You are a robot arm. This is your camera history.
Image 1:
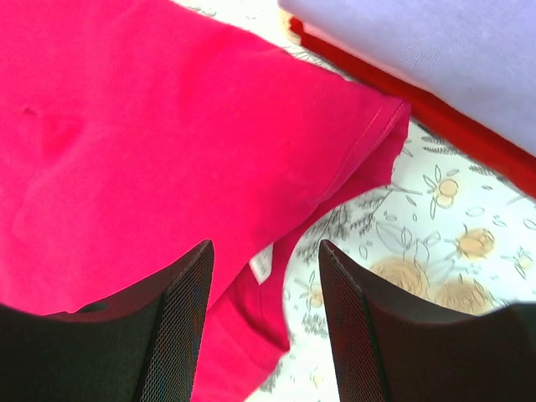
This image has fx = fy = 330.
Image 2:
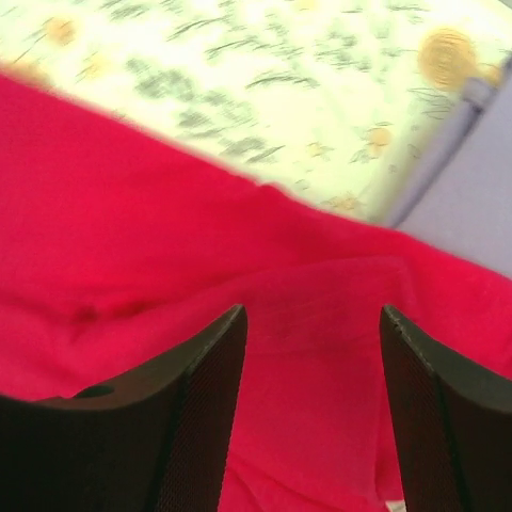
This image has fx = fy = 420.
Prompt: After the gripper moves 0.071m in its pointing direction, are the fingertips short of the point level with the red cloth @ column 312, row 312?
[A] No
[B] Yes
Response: [A]

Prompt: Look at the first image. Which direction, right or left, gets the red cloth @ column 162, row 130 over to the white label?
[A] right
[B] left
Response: [A]

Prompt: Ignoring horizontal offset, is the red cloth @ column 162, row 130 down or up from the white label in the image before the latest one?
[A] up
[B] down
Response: [A]

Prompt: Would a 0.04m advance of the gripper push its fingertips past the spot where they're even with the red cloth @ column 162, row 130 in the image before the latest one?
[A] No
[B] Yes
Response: [A]

